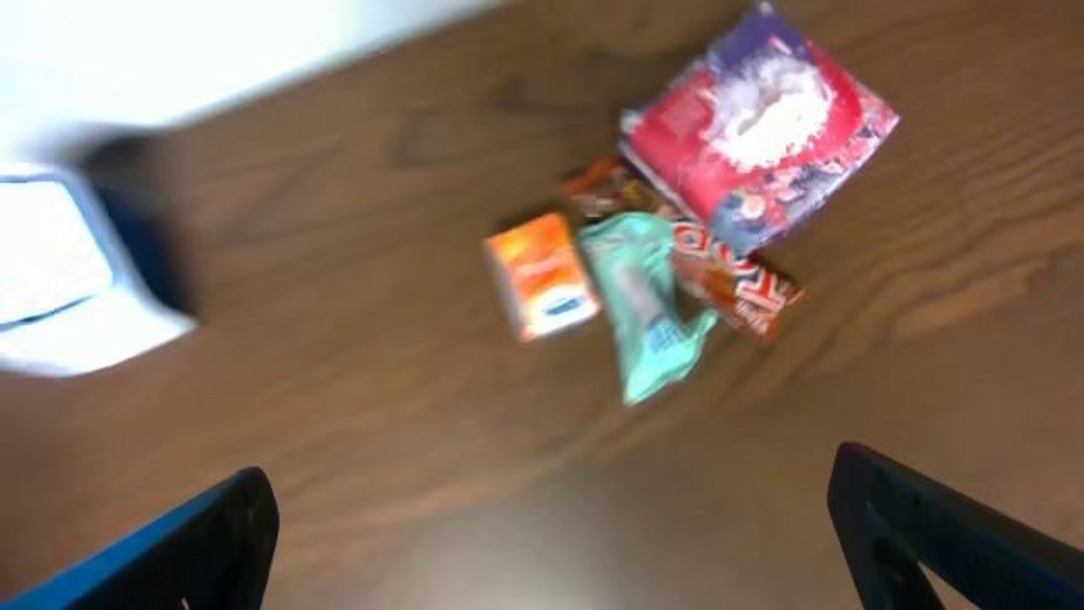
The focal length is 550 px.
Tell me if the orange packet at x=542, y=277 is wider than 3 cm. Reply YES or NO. YES.
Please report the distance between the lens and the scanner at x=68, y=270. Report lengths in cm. It's about 33.3 cm away.
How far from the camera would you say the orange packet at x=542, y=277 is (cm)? It's 36.8 cm away.
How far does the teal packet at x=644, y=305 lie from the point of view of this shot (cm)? It's about 34.9 cm away.
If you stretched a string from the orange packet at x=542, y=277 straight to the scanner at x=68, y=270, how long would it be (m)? About 0.293 m apart.
